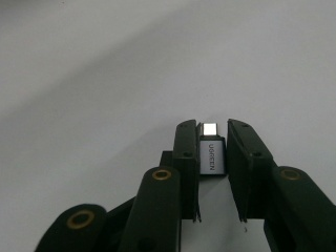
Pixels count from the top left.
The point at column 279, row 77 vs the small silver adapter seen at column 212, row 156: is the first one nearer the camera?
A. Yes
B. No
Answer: B. No
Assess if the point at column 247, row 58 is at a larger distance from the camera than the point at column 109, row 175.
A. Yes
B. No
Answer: A. Yes
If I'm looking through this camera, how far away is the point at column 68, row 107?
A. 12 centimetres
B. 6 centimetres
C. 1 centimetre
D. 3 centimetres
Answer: A. 12 centimetres
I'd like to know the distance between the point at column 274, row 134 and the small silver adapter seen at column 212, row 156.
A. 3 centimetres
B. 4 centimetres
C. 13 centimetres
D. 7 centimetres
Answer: B. 4 centimetres
